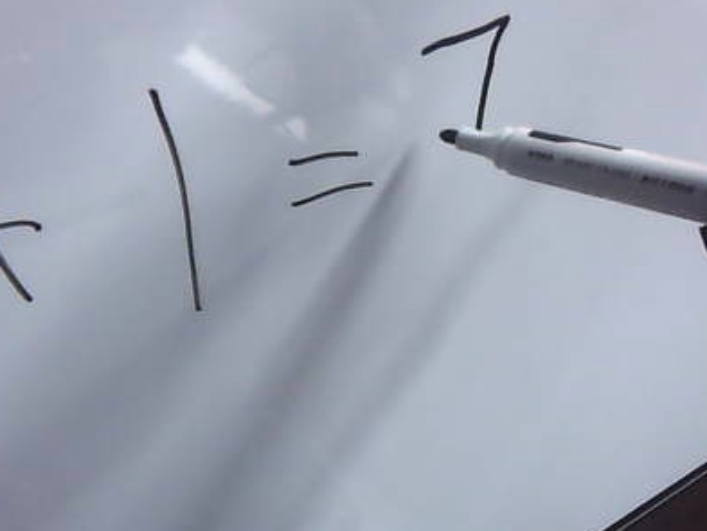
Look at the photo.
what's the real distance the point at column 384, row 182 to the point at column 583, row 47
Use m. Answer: approximately 0.091 m
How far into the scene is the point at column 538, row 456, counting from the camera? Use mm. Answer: approximately 415 mm
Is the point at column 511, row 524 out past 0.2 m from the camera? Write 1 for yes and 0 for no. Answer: 1
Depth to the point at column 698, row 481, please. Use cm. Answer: approximately 54.9 cm
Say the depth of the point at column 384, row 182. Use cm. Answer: approximately 27.8 cm
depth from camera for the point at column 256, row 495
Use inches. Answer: approximately 12.3 in
